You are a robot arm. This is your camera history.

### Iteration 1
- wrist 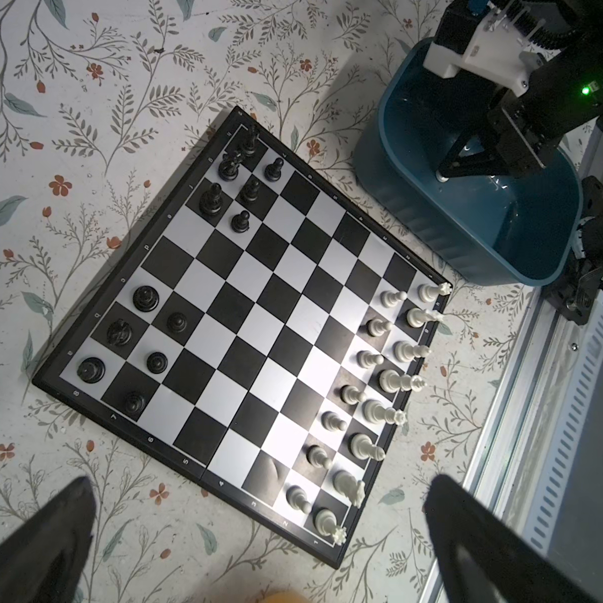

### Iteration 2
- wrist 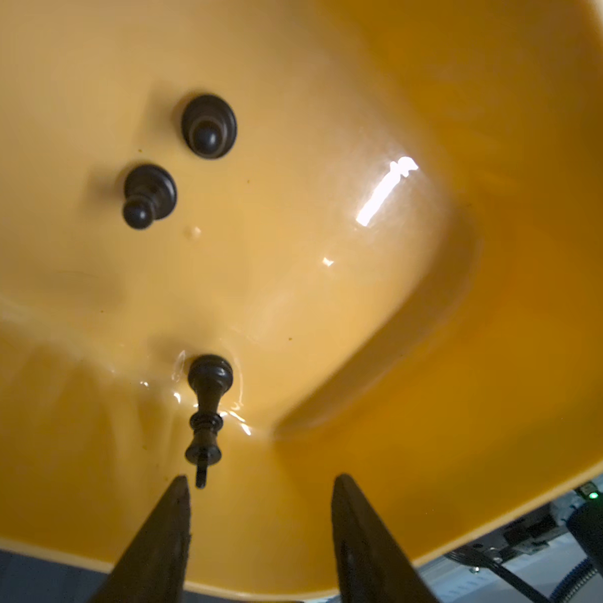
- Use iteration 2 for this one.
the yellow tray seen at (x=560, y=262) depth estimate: 97 millimetres.
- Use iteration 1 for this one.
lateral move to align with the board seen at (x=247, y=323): Left 7 millimetres.
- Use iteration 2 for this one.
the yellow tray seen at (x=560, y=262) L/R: Right.
